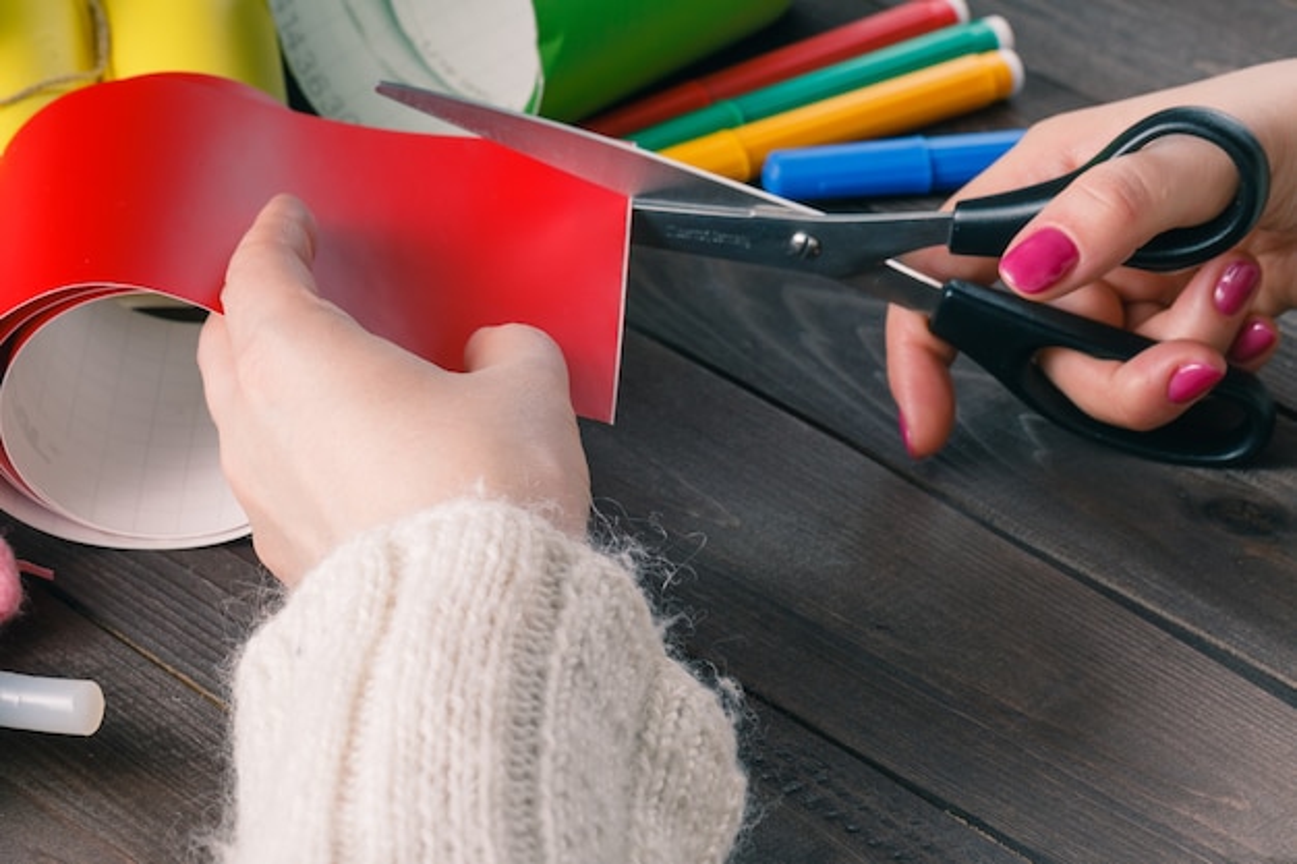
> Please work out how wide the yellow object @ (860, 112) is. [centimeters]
Approx. 1.2 centimeters.
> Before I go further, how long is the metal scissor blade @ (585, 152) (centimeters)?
Approx. 10.0 centimeters.
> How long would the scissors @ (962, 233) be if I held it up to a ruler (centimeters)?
Approx. 21.0 centimeters.
